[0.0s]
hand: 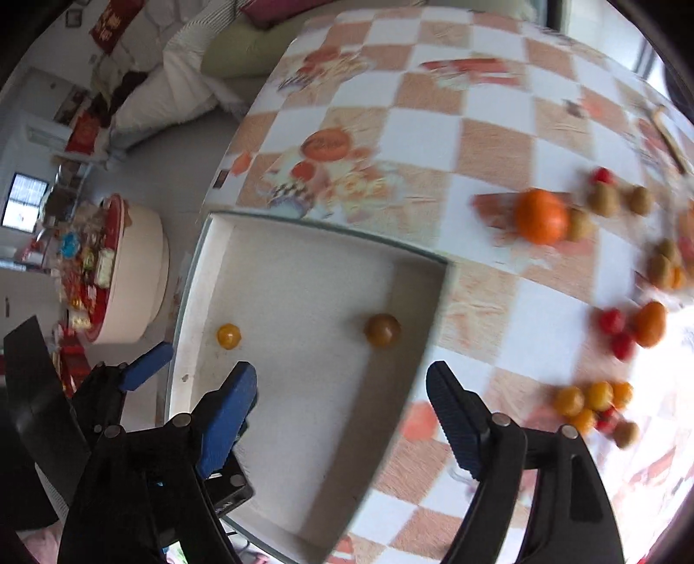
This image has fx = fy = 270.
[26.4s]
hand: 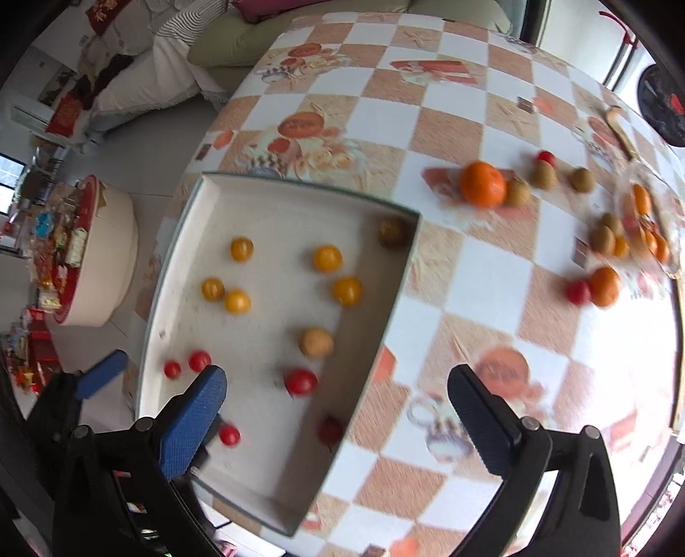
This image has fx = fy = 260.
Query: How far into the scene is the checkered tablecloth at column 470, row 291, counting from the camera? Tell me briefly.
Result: I'd estimate 7.3 inches.
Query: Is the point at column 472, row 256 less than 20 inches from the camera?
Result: Yes.
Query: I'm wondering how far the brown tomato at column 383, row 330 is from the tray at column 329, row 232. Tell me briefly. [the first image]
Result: Just about 2.9 inches.
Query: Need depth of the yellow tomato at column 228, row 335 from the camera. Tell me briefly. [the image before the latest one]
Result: Around 8.1 inches.
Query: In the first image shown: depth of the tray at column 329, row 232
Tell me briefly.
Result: Its depth is about 7.1 inches.
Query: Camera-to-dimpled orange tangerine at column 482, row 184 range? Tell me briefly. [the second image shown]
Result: It's roughly 6.4 inches from the lens.
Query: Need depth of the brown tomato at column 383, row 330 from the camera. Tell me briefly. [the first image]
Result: Looks like 6.8 inches.
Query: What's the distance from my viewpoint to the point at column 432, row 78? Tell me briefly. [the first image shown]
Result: It's 7.4 inches away.
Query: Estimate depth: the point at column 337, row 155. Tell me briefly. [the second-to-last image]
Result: About 8.4 inches.
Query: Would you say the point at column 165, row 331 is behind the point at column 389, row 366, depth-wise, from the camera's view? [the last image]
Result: Yes.
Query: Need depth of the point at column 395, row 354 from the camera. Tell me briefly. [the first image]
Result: The depth is 7.0 inches.
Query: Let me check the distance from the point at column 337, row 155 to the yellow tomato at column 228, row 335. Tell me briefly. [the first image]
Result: Approximately 7.1 inches.
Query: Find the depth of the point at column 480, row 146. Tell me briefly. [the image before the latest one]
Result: Its depth is about 6.7 inches.
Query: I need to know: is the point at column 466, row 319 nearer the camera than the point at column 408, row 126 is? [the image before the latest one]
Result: Yes.
